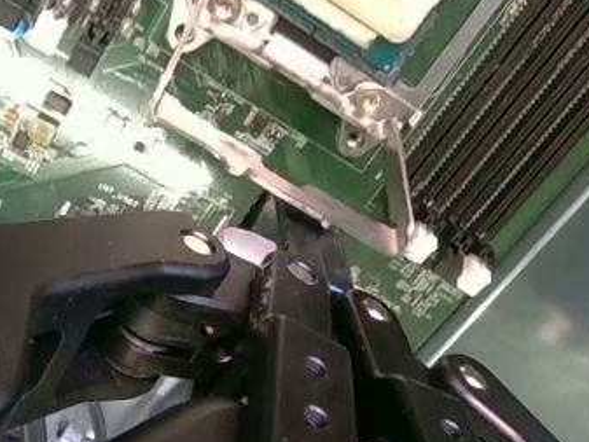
1. I'd like the distance from the camera to the point at x=266, y=243.
Its depth is about 145 millimeters.
2. Find the depth of the point at x=451, y=441.
Somewhere near 94 millimeters.
3. Which of the two, the point at x=430, y=294 or the point at x=563, y=416, is further from the camera?
Farther: the point at x=430, y=294
4. Is the point at x=70, y=124 out past 440 millimeters from the camera? Yes or no?
No.
5. The point at x=443, y=413 vs the point at x=581, y=46: is the first one nearer the camera? Yes or no?
Yes.
6. how far the point at x=451, y=441 from the point at x=443, y=413
About 7 millimeters, straight-line.
